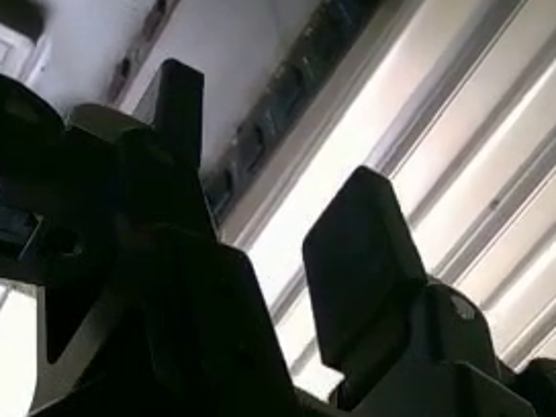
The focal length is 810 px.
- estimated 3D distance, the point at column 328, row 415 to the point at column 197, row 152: 2.0 in
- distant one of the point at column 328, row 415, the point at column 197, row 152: the point at column 197, row 152
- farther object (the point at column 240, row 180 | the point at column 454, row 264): the point at column 454, row 264
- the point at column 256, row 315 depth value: 3.5 in
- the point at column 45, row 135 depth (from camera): 4.1 in
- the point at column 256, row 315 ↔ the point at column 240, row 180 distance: 4.6 in
